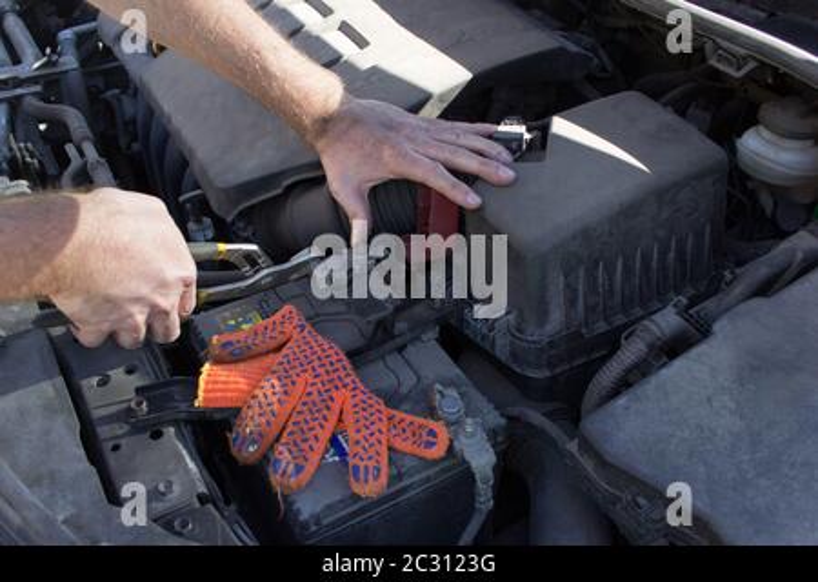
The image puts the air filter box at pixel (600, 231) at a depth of 45.6 in.
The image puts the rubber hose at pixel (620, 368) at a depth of 44.6 in.
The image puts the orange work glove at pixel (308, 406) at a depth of 43.2 in.
